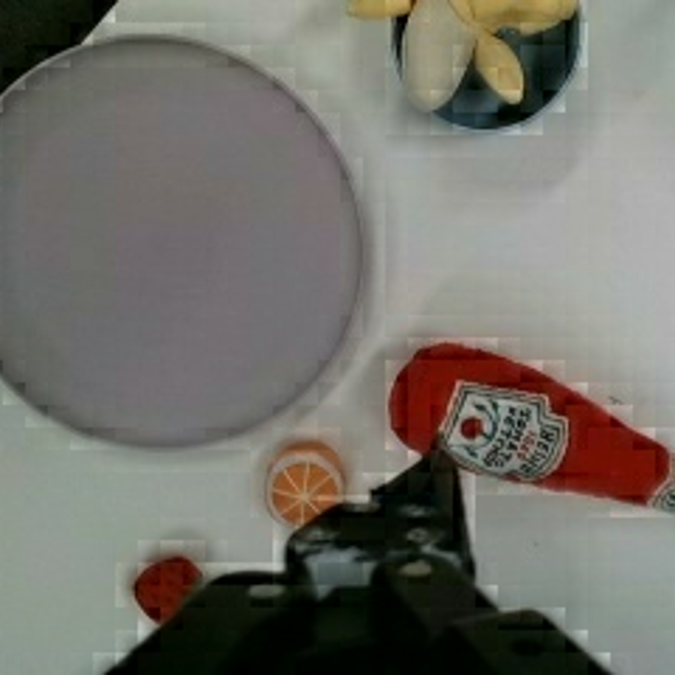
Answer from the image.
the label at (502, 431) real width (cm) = 4.6
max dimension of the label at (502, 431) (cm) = 7.0
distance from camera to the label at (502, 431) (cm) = 49.4
